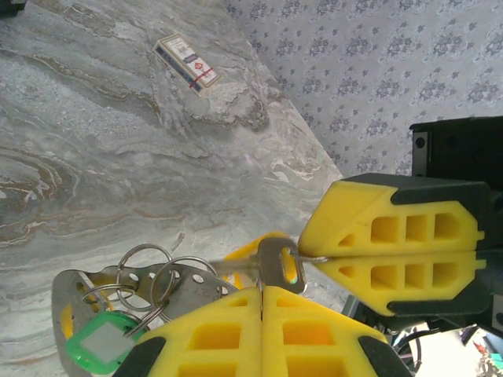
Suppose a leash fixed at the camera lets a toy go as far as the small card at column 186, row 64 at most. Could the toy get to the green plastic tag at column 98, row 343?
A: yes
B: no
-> A
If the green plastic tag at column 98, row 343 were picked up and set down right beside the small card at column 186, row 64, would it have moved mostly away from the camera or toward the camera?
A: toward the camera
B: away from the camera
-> B
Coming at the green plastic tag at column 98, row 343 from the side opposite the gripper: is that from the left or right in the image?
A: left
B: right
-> A
